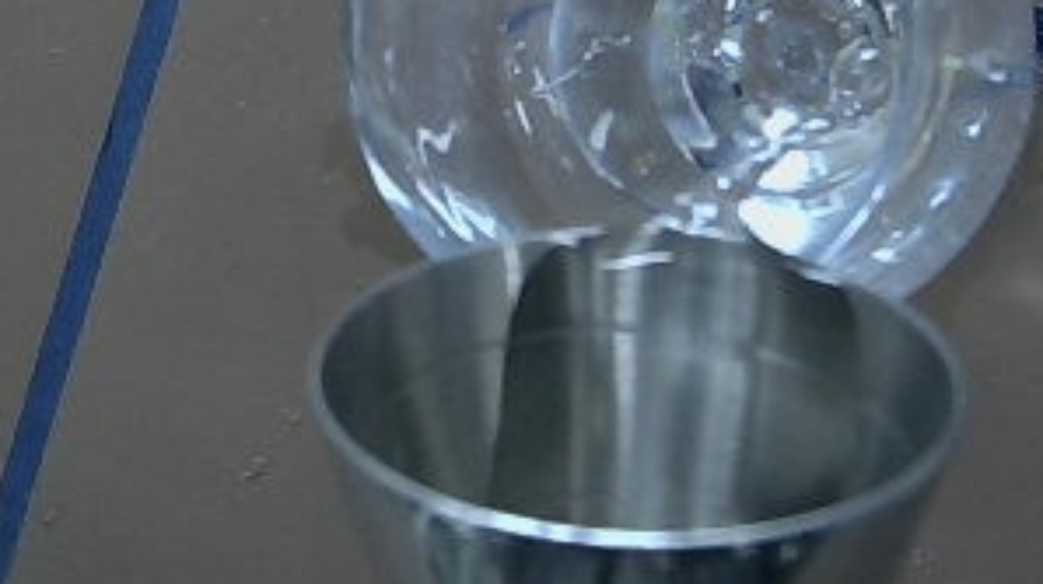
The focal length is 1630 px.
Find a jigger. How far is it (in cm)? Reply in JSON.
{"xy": [642, 456], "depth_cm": 20.5}
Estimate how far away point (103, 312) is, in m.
0.42
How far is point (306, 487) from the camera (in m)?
0.40
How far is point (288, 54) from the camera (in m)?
0.40
